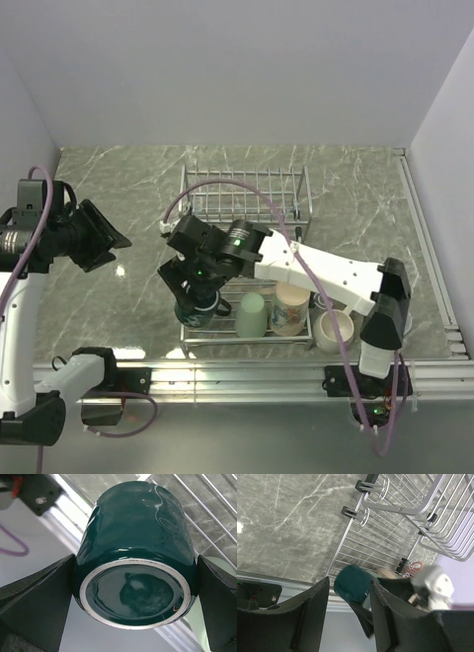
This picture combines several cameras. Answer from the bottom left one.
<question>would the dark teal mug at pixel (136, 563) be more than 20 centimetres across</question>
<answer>no</answer>
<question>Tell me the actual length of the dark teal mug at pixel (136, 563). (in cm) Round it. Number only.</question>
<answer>11</answer>
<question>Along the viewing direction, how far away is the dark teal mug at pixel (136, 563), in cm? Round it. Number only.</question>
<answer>11</answer>
